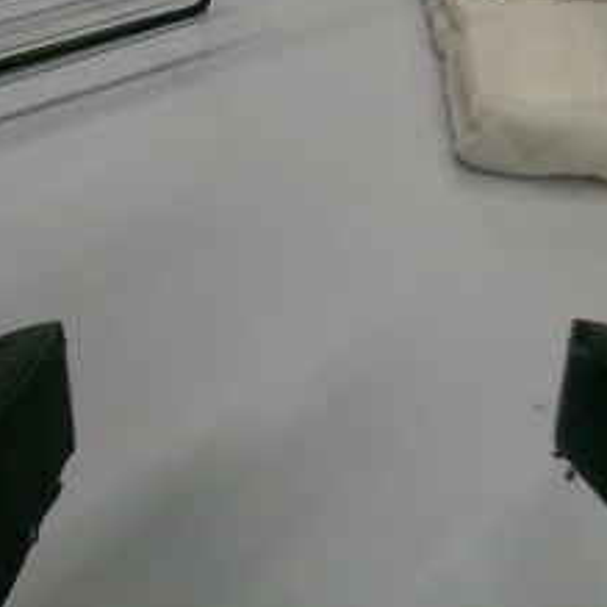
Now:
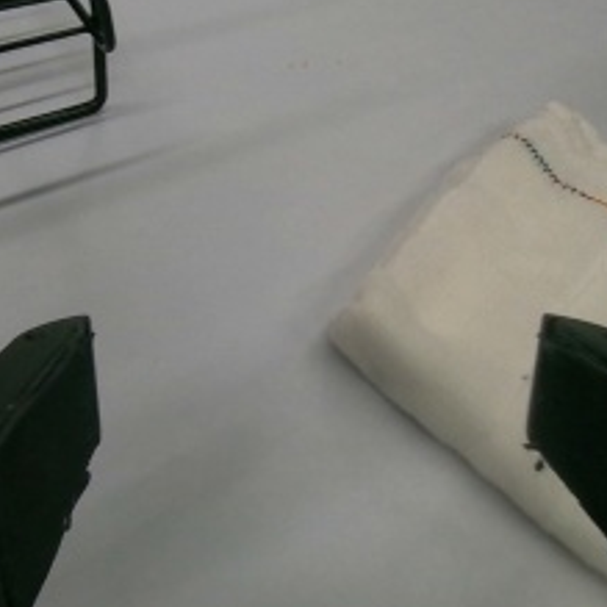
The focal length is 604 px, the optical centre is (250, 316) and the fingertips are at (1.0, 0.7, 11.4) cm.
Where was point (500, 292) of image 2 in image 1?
[552, 68]
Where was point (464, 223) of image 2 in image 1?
[498, 42]
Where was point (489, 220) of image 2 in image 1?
[510, 34]
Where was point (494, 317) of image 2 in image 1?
[562, 81]
